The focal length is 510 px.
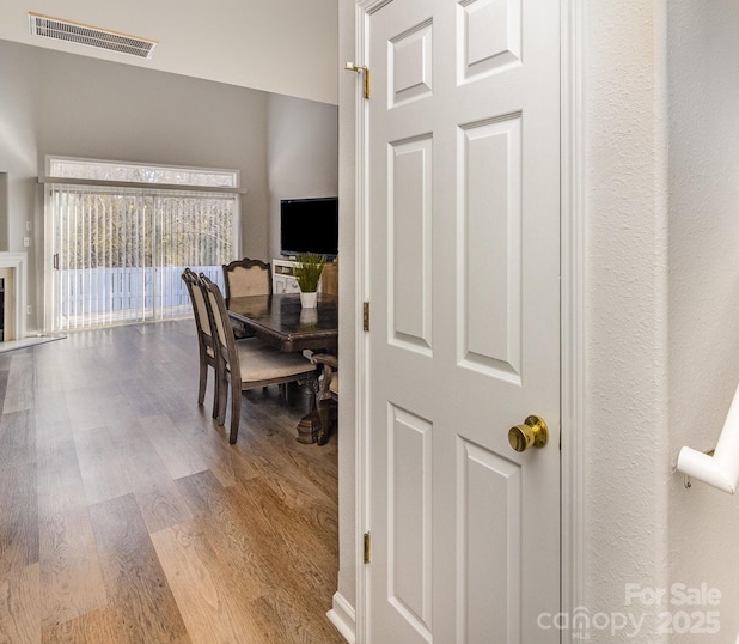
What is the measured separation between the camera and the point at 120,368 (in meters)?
5.18

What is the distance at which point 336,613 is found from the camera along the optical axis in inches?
67.6

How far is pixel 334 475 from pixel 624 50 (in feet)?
7.94

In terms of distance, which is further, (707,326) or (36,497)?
(36,497)

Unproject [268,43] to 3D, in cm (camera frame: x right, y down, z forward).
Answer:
(-72, -199, 362)

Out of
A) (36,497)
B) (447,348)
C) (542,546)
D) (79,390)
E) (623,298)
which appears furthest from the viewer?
(79,390)

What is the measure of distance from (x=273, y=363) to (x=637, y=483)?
280 centimetres

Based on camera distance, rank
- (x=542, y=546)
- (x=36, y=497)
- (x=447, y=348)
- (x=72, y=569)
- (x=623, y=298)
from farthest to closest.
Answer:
1. (x=36, y=497)
2. (x=72, y=569)
3. (x=447, y=348)
4. (x=542, y=546)
5. (x=623, y=298)

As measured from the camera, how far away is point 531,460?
1.03m

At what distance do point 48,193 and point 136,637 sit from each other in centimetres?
690

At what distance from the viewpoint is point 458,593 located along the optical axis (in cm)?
124

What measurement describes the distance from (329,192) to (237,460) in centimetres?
521

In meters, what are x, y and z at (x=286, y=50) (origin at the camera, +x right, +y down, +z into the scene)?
(-0.61, -2.00, 3.75)

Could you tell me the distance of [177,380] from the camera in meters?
4.72

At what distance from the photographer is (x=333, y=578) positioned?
76.3 inches

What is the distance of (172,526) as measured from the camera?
2.30 metres

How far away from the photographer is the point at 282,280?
7.72 meters

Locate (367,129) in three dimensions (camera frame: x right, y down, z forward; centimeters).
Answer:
(0, -54, 144)

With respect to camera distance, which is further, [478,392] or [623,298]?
[478,392]

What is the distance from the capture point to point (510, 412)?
3.47ft

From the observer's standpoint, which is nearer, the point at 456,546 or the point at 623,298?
the point at 623,298

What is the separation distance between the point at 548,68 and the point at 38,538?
101 inches

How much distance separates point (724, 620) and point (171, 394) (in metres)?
3.98
